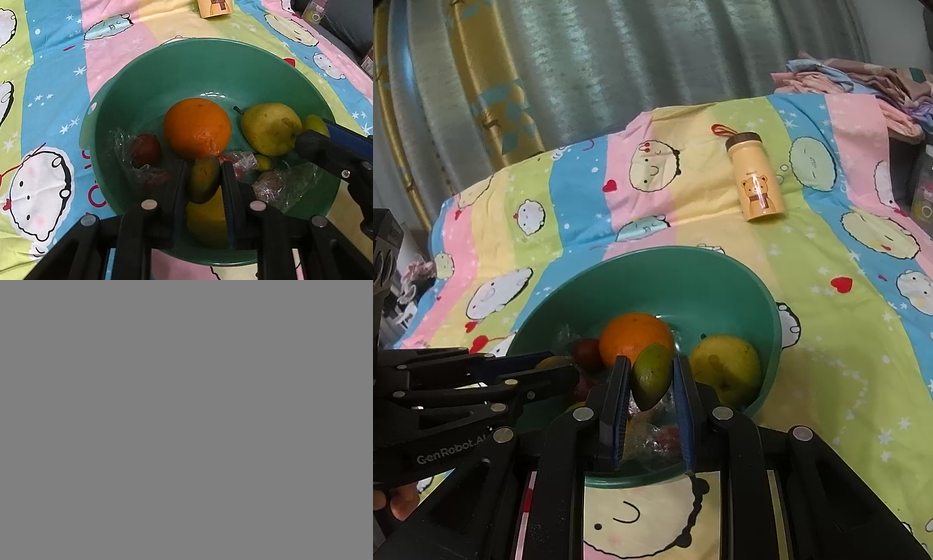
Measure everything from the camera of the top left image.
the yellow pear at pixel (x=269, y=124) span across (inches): 2.2
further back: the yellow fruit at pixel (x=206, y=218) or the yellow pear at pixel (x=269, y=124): yellow pear
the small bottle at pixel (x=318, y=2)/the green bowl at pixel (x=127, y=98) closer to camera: green bowl
